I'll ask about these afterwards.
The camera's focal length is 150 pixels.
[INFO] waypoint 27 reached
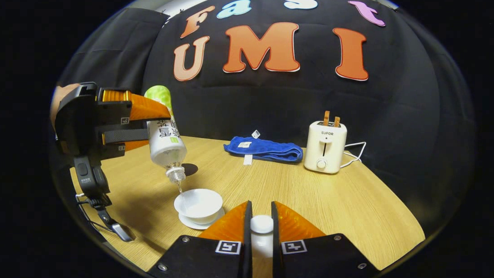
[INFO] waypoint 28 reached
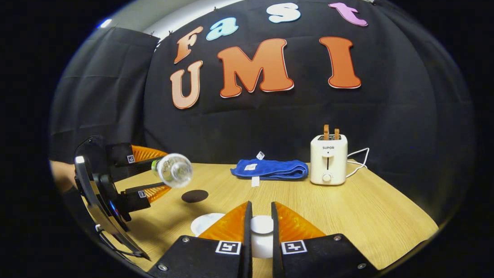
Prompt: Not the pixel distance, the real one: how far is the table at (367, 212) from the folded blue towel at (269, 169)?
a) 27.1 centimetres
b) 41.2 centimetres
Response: b

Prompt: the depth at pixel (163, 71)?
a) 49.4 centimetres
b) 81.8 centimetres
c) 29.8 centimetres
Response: b

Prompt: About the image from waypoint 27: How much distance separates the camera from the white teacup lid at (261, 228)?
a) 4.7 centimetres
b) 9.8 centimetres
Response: b

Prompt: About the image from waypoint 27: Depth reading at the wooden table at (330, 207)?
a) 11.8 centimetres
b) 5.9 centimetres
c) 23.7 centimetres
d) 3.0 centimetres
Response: c

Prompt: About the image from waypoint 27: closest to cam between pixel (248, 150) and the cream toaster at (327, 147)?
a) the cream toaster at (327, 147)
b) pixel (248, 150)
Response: a

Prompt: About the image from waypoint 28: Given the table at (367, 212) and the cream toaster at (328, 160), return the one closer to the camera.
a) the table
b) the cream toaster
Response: a

